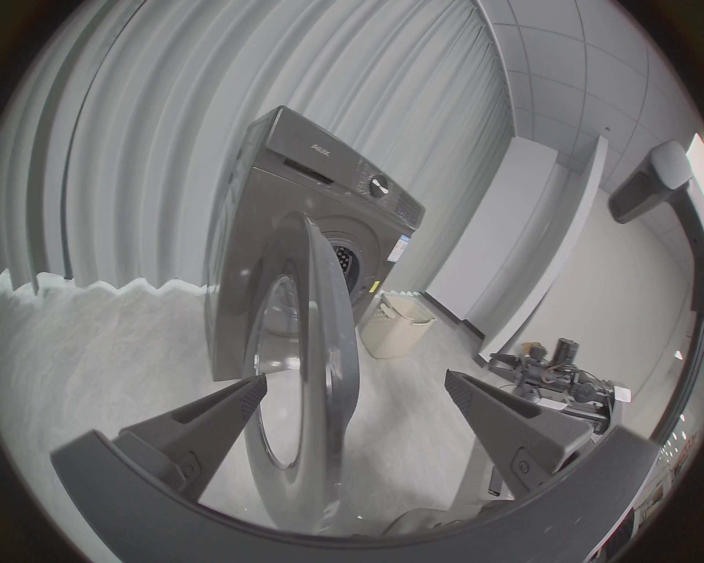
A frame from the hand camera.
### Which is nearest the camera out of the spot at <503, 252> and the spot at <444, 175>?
spot at <444, 175>

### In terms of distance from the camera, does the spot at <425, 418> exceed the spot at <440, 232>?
no

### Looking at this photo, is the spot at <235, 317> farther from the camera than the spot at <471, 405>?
yes

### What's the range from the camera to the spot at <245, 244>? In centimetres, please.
37.2

